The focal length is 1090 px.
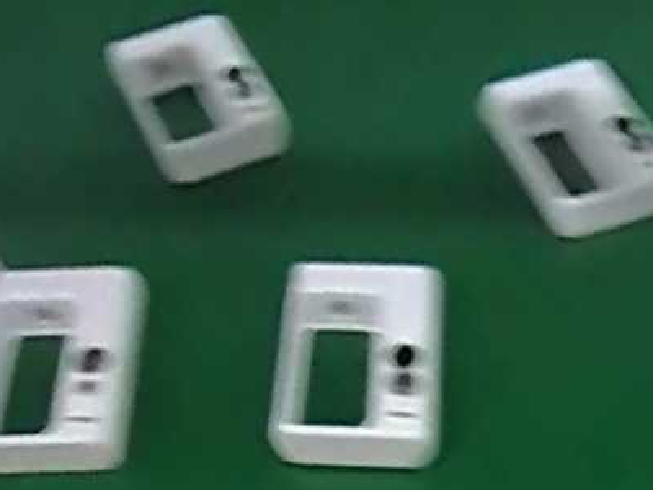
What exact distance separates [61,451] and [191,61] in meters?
0.261

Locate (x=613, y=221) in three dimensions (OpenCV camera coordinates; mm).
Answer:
(143, -12, 542)

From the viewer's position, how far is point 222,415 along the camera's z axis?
636 millimetres

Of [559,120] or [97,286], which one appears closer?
[97,286]

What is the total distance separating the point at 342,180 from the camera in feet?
2.047

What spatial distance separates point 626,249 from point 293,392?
0.192m

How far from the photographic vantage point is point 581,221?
1.762 feet

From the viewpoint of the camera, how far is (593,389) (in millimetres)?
564

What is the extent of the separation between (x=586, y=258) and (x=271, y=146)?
0.183 meters

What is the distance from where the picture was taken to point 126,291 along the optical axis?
1.697 ft

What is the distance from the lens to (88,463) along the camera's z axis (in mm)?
474

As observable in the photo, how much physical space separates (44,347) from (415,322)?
0.179 meters

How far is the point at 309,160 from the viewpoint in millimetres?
618

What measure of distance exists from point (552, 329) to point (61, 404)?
24.3 cm

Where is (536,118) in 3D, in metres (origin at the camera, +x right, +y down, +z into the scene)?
(0.112, -0.067, 0.586)

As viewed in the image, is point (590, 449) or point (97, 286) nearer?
point (97, 286)

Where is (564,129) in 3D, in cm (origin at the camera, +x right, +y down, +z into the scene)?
(12.8, -6.2, 59.1)

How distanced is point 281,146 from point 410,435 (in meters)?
0.219

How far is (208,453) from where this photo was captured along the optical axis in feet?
2.074

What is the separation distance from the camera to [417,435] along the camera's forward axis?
0.448 metres
